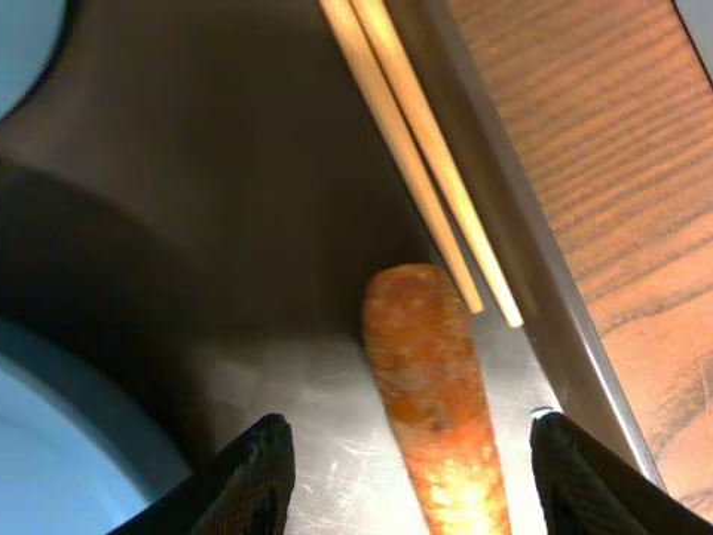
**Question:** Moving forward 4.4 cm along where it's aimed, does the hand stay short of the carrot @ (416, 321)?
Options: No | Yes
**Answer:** No

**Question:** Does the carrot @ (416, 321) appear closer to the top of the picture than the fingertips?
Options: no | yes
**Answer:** yes

